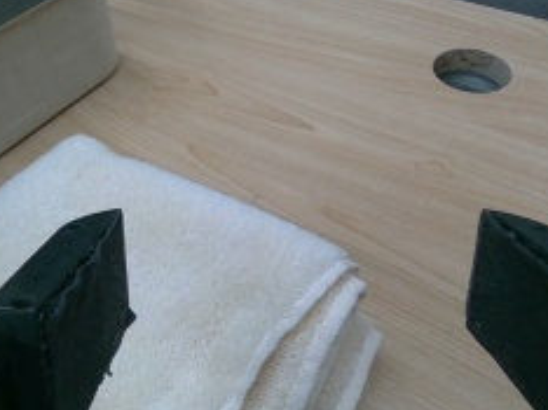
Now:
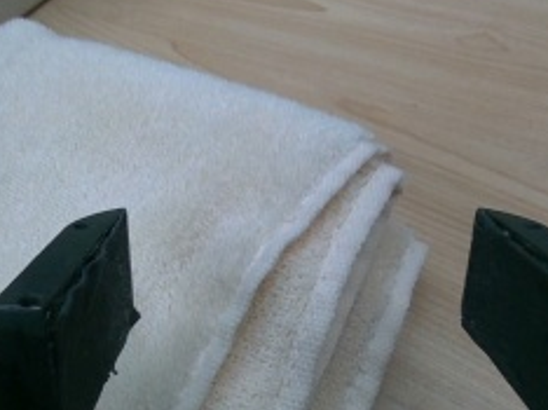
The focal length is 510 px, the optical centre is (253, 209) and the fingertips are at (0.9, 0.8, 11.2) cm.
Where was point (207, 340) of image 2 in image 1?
[227, 399]
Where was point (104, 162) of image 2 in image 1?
[150, 260]
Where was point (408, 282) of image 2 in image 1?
[367, 361]
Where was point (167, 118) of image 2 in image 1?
[199, 231]
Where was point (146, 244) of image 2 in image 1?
[182, 326]
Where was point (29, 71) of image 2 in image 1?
[94, 184]
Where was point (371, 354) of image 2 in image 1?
out of view
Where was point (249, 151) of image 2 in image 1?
[259, 262]
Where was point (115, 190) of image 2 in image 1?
[159, 283]
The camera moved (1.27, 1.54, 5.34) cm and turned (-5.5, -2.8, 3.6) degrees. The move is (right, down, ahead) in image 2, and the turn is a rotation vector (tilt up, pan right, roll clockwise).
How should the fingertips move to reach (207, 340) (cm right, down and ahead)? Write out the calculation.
Match in image 1: (227, 399)
Lens distortion: small
Corrected for the turn = (227, 399) rotated by (5.5, 2.8, -3.6) degrees = (262, 345)
Parallax in x = 262 - 207 = 55 px
Pixels from centre = 262 - 253 = 9 px
Depth = (focal length * move right - pixels from centre * move ahead) / parallax = (510 * 1.27 - 9 * 5.34) / 55 = (647.7 - 48.06) / 55 = 599.64 / 55 = 10.9 cm
Right of the camera = (x - centre x) * depth / focal length = (207 - 253) * 10.9 / 510 = -1.0 cm
Down from the camera = (y - centre y) * depth / focal length = (340 - 209) * 10.9 / 510 = 2.8 cm
Offset = (right, down, depth) - fingertips = (-1.0, 2.8, 10.9) - (0.9, 0.8, 11.2) = (-1.9, 2.0, -0.3) cm
Would closing now pinch that exact spot? no
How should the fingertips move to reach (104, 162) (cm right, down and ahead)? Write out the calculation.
Match in image 1: (150, 260)
Lens distortion: small
Corrected for the turn = (150, 260) rotated by (5.5, 2.8, -3.6) degrees = (178, 216)
Parallax in x = 178 - 104 = 74 px
Pixels from centre = 178 - 253 = -75 px
Depth = (focal length * move right - pixels from centre * move ahead) / parallax = (510 * 1.27 - (-75) * 5.34) / 74 = (647.7 - (-400.5)) / 74 = 1048.2 / 74 = 14.2 cm
Right of the camera = (x - centre x) * depth / focal length = (104 - 253) * 14.2 / 510 = -4.1 cm
Down from the camera = (y - centre y) * depth / focal length = (162 - 209) * 14.2 / 510 = -1.3 cm
Offset = (right, down, depth) - fingertips = (-4.1, -1.3, 14.2) - (0.9, 0.8, 11.2) = (-5.0, -2.1, 3.0) cm
Would closing now pinch that exact spot? no
